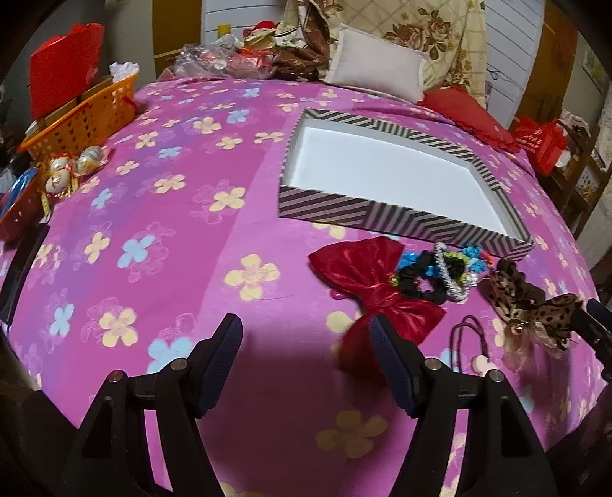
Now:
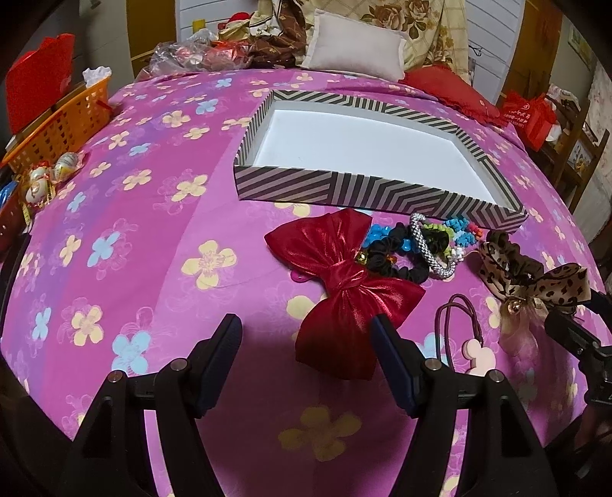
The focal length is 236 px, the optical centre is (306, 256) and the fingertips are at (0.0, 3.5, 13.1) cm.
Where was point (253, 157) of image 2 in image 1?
[291, 176]
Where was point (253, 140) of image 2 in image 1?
[291, 158]
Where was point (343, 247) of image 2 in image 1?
[380, 271]
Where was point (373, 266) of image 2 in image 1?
[403, 288]
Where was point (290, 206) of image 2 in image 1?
[327, 227]
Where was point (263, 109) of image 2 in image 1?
[298, 127]
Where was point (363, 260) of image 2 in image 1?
[394, 283]
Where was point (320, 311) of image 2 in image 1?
[358, 326]
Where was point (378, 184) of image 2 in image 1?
[408, 214]
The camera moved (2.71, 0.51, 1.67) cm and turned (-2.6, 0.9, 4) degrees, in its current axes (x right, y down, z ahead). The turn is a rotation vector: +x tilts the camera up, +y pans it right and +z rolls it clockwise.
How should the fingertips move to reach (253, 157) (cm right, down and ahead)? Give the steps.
In image 1: (291, 176)
Lens distortion: too large to triangulate
Depth by eye ≈ 22.2 cm
Right of the camera ≈ -5.4 cm
Down from the camera ≈ -10.1 cm
From the fingertips = (right, down, depth) - fingertips = (-5.4, -10.1, 22.2) - (0.0, 3.5, 13.1) = (-5.4, -13.6, 9.1) cm
Between the fingers? no
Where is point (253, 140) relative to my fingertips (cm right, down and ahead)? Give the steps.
In image 1: (291, 158)
Lens distortion: too large to triangulate
Depth by eye ≈ 22.3 cm
Right of the camera ≈ -5.6 cm
Down from the camera ≈ -12.3 cm
From the fingertips = (right, down, depth) - fingertips = (-5.6, -12.3, 22.3) - (0.0, 3.5, 13.1) = (-5.6, -15.8, 9.2) cm
Between the fingers? no
